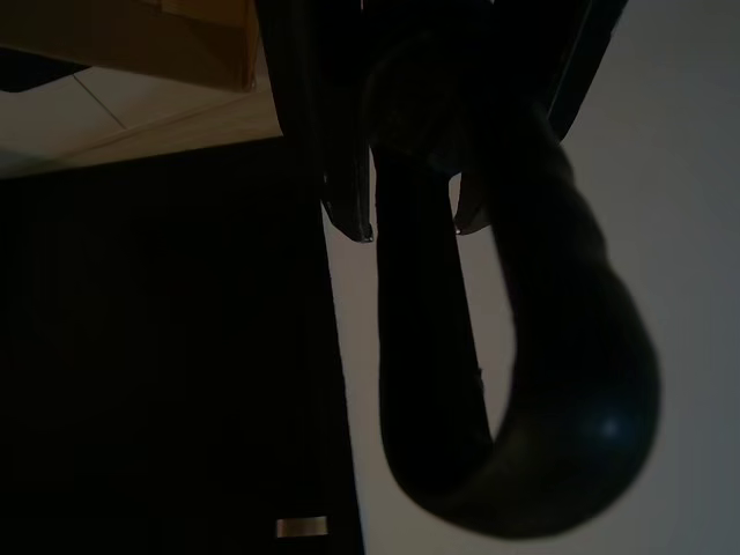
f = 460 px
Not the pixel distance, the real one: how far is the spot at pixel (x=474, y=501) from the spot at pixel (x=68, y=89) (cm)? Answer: 76.3 cm.
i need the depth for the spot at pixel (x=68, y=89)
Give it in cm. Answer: 61.2 cm.
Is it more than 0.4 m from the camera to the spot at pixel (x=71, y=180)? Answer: Yep.
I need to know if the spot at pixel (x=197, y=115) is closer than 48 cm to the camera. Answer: Nope.
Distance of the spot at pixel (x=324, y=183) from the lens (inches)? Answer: 2.9 in.
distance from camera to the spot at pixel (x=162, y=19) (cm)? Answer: 49.6 cm.
